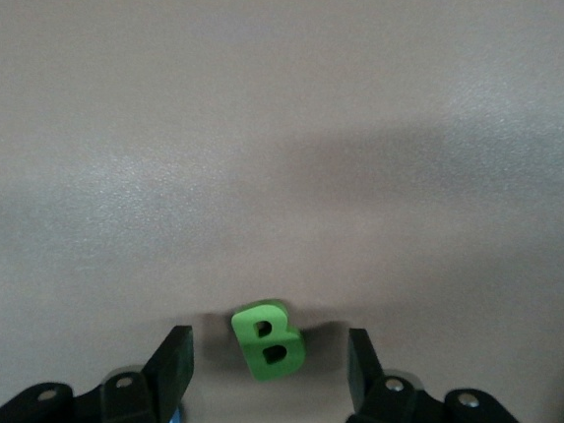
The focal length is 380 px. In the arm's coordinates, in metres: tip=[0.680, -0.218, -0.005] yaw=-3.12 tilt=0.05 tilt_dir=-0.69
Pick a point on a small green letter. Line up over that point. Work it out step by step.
Small green letter: at (274, 349)
Where the gripper would land: (269, 354)
Gap right in the image ≈ 0.002 m
Gap up in the image ≈ 0.004 m
Image right, in the arm's axes = (cos(yaw), sin(yaw)) = (cos(-3.12), sin(-3.12)) = (-1.000, -0.022)
Image up, in the arm's axes = (-sin(yaw), cos(yaw)) = (0.022, -1.000)
Move = gap right × image right + gap up × image up = 0.002 × (-1.000, -0.022) + 0.004 × (0.022, -1.000) = (-0.002, -0.004) m
Target = tip + move = (0.680, -0.218) + (-0.002, -0.004) = (0.678, -0.222) m
Distance to move = √((-0.002)² + (-0.004)²) = 0.004 m
Lined up already (within 0.02 m)? 0.004 < 0.02, so yes
